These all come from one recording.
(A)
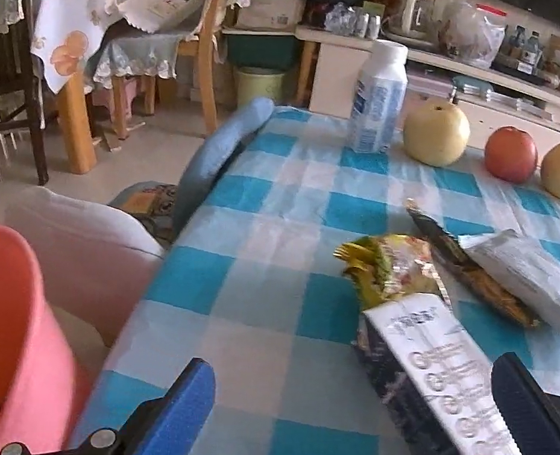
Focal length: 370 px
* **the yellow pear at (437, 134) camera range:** 15.3 inches.
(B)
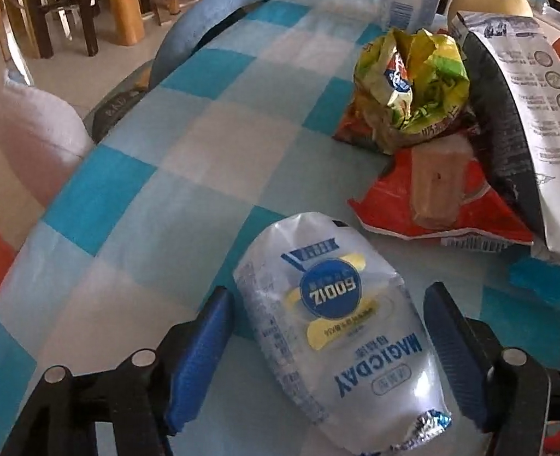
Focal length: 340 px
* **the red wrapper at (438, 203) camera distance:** 4.9 inches.
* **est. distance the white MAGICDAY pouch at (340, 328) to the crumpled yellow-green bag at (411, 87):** 3.8 inches.
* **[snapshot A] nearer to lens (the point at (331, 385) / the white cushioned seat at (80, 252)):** The point at (331, 385).
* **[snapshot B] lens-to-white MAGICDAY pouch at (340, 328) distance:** 4.2 inches.
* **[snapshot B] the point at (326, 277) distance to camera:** 4.6 inches.
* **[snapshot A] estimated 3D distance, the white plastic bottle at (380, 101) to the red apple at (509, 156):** 7.1 inches.
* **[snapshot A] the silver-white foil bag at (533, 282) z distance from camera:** 8.7 inches.
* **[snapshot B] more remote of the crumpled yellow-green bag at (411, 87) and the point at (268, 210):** The point at (268, 210).
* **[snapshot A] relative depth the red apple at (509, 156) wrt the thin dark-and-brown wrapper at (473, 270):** 5.3 inches.
